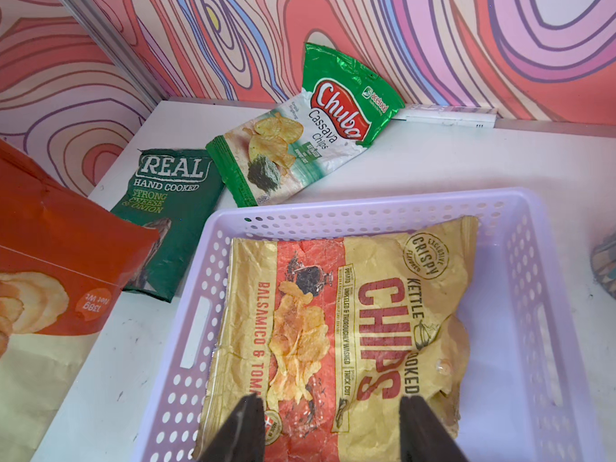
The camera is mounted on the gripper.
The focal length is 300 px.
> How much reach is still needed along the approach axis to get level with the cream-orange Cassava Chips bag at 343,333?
6.8 inches
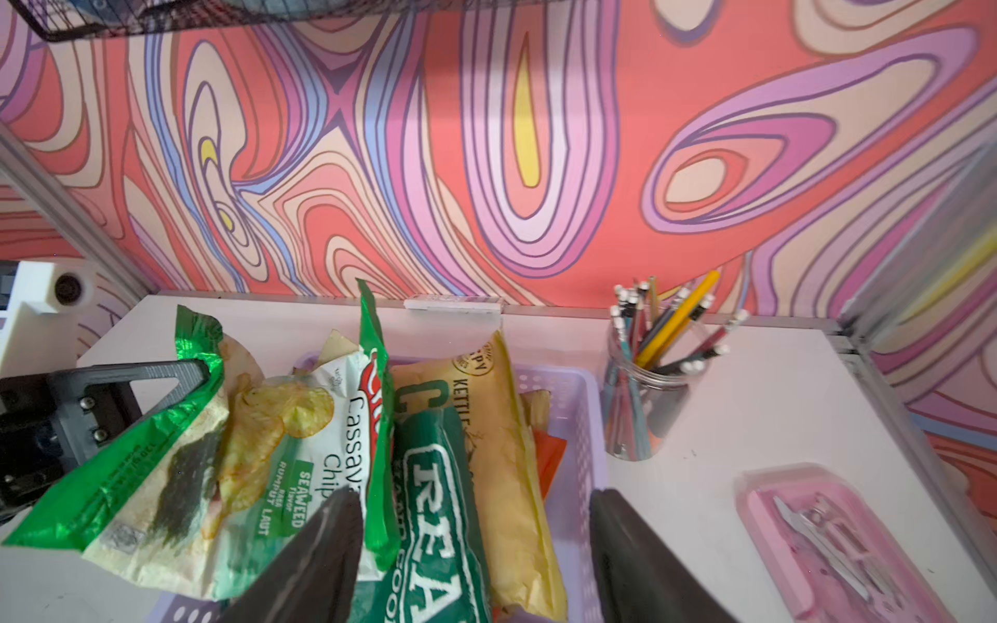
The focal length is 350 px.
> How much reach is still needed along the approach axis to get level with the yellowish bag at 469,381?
7.1 inches
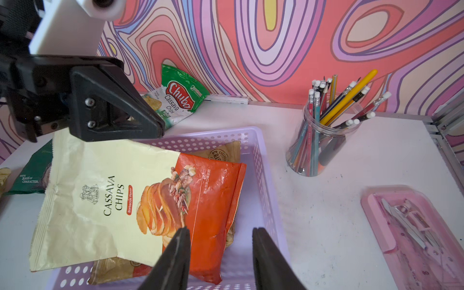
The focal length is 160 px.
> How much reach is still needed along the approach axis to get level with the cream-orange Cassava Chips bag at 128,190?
5.1 inches
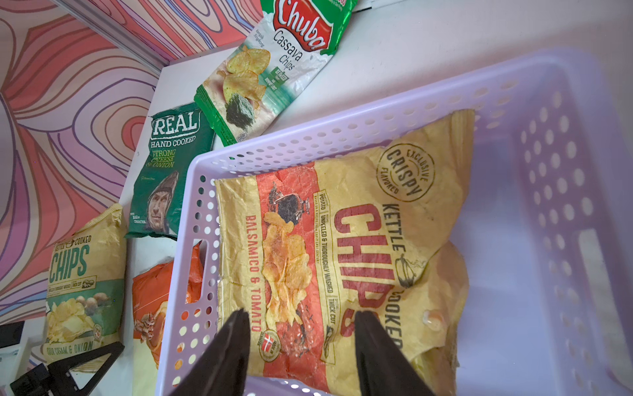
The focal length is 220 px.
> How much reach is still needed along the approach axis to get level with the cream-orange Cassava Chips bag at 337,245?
4.4 inches
